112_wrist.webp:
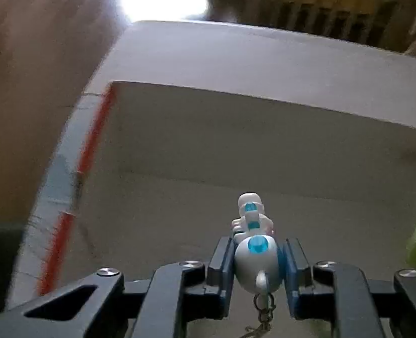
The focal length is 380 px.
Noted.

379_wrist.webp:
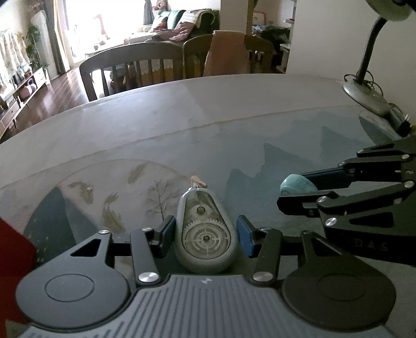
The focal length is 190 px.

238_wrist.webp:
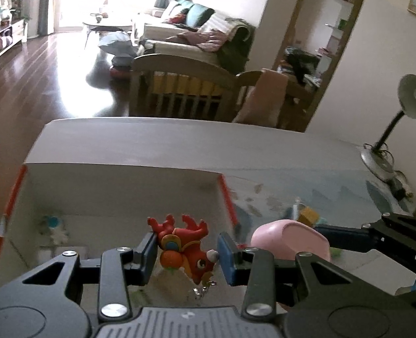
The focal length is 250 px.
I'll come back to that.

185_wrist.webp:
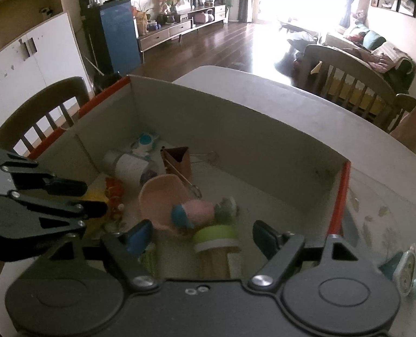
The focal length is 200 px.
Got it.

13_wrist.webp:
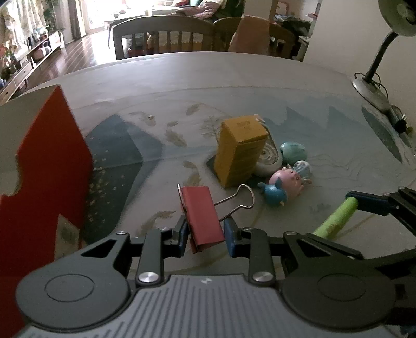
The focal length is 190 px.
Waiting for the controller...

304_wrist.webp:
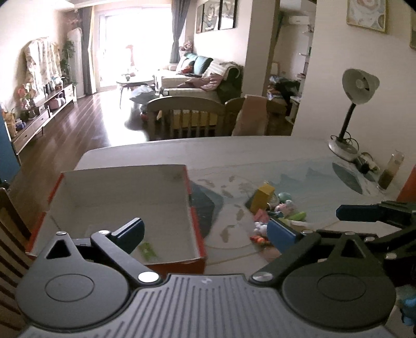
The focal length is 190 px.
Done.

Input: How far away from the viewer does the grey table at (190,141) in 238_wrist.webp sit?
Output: 0.565 m.
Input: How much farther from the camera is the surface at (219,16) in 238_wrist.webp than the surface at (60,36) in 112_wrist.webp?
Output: 0.364 m.
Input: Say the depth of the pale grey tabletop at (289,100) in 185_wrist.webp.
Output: 0.375 m.
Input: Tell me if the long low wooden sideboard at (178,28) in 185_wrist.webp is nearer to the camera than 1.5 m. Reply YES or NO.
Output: NO.
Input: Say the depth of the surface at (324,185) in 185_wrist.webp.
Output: 0.178 m.
